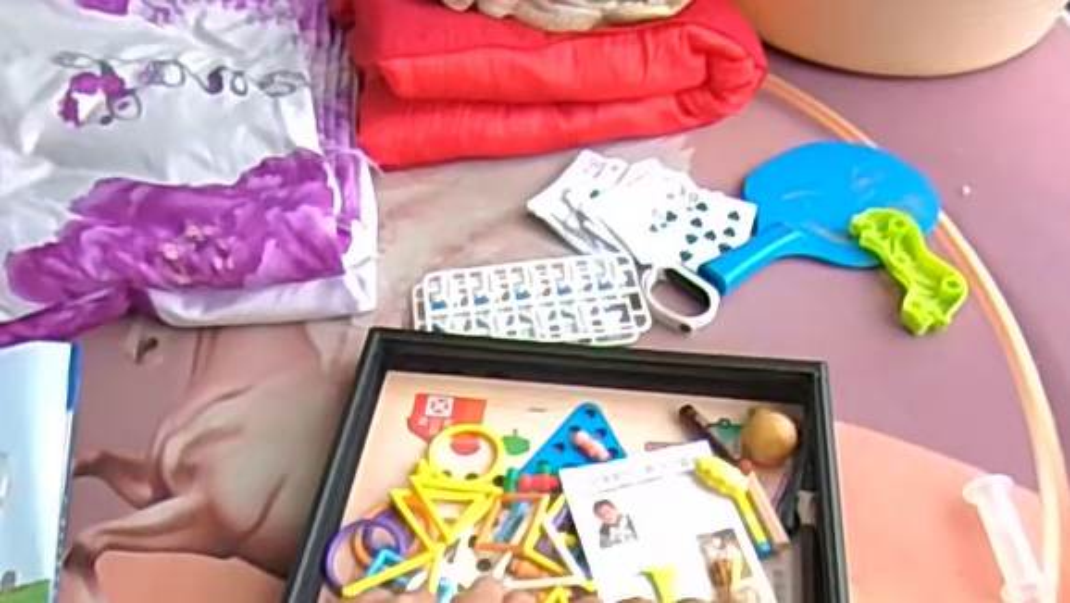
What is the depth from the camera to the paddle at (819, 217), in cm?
80.5
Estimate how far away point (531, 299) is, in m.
0.748
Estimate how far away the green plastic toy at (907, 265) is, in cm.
76.3
